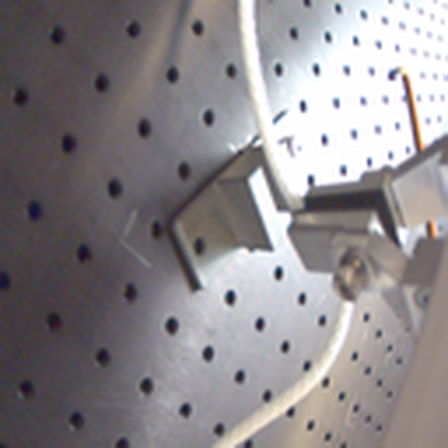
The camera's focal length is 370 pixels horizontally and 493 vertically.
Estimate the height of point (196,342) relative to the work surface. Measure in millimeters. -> Its height is 0 millimetres.
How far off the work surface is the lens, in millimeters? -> The camera is at 151 millimetres.
